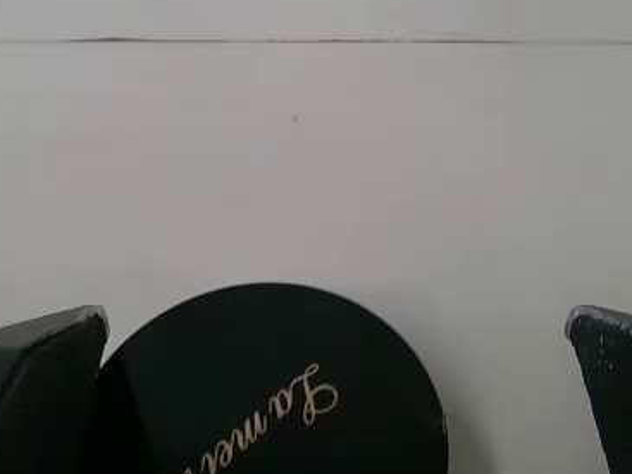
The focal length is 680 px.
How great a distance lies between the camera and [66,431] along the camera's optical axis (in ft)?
0.246

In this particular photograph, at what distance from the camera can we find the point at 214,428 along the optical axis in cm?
8.5

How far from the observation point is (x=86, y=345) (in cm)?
8.2

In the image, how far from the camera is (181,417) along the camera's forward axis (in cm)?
8.6

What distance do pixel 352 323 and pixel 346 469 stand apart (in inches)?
0.79

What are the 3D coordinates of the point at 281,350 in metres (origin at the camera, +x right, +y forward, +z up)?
(-0.005, 0.091, -0.015)

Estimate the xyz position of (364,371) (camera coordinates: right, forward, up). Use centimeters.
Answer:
(0.6, 9.0, -1.8)

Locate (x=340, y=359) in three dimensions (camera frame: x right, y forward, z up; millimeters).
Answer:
(3, 90, -16)

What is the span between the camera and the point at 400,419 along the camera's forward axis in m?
0.086

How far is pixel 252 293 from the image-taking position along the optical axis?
0.315 ft

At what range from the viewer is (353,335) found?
0.092 metres

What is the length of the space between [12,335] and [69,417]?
12 millimetres

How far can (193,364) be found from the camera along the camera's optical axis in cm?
9.0

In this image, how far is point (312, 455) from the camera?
0.083 m
